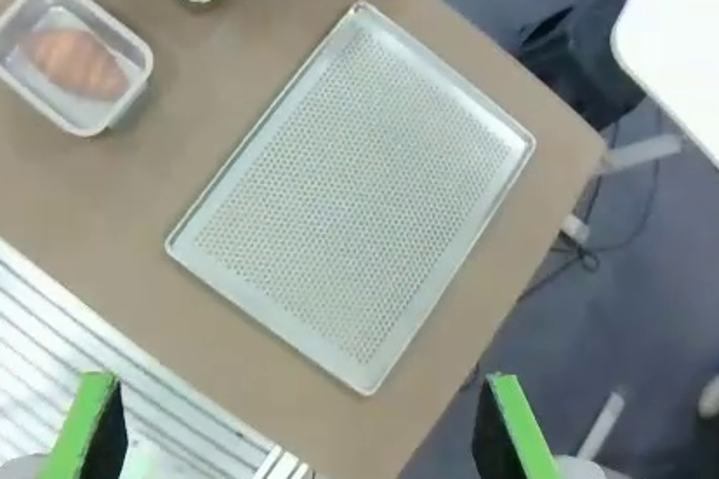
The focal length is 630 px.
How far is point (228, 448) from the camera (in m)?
0.848
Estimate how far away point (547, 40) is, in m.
1.448
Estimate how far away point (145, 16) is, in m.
0.750
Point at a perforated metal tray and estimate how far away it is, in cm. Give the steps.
Location: (336, 228)
Edge pixels: (264, 323), (457, 73)
Apparent size = √((457 − 264)² + (323 − 73)²) = 316 px
True size ≈ 40.6 cm
Depth = focal length × true size ÷ apparent size = 630 × 40.6 ÷ 316 = 80.9 cm
